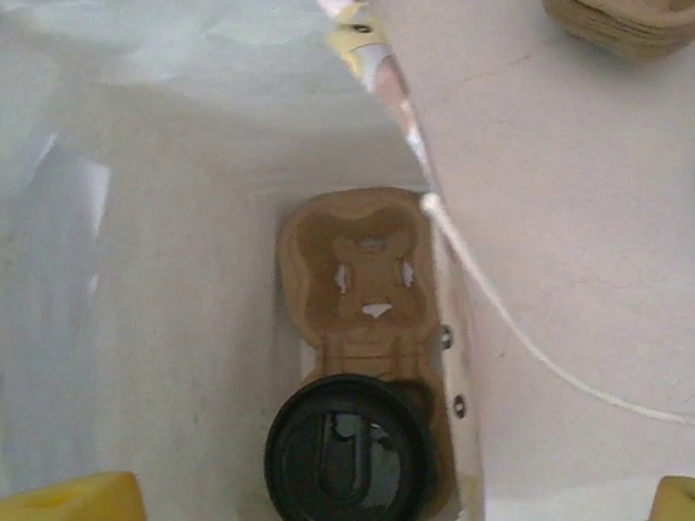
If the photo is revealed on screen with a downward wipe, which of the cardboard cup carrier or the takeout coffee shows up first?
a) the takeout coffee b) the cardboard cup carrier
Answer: b)
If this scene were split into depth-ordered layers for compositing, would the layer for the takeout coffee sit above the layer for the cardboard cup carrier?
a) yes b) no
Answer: a)
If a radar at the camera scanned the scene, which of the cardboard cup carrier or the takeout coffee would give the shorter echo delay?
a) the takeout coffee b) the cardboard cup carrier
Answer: a)
